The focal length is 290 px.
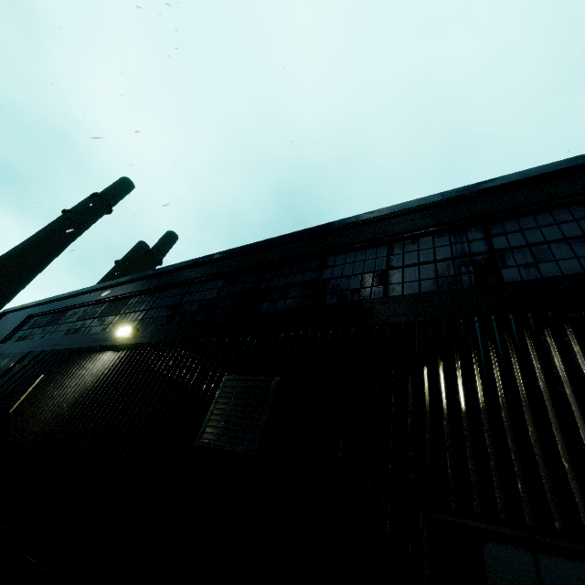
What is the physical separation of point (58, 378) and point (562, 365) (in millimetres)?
9439

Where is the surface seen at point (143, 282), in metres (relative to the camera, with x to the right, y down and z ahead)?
(-4.60, -0.30, 9.06)

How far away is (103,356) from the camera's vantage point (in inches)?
271

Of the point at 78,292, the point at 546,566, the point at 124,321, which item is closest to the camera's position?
the point at 546,566

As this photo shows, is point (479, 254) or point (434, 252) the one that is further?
point (434, 252)

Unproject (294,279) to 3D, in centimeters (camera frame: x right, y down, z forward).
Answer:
(5, -26, 585)

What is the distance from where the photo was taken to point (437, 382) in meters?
3.10

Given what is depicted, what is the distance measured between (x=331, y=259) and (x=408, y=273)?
1625mm

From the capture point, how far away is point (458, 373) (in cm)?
307

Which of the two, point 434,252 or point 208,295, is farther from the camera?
point 208,295

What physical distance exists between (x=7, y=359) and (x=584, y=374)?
1414 centimetres

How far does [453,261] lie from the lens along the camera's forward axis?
4.34m

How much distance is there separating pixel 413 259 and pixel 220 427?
385 cm

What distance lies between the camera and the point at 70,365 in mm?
7340

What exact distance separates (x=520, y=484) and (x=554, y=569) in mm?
495

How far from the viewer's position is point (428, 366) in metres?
3.26

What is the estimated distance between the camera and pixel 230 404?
4121mm

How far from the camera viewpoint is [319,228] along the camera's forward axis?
6242 millimetres

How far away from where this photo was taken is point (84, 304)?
10375mm

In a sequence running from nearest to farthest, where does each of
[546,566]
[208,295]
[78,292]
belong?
[546,566] < [208,295] < [78,292]

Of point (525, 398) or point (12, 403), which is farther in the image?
point (12, 403)

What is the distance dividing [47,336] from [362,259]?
1100 cm

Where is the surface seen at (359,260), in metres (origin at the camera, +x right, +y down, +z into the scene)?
(1.23, -0.59, 5.35)
